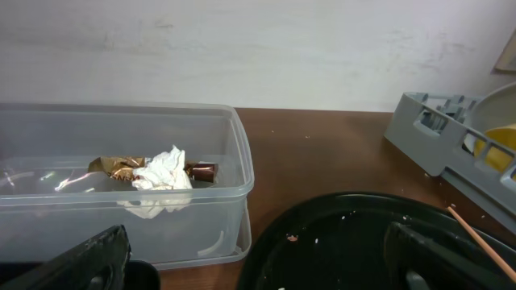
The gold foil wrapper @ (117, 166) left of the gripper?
Yes
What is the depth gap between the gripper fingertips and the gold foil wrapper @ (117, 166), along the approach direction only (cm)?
22.2
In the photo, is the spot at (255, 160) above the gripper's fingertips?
Yes
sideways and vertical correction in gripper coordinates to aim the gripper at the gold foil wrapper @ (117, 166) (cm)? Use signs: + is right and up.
[-18.4, -10.2]
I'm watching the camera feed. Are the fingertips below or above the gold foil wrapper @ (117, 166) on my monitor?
Below
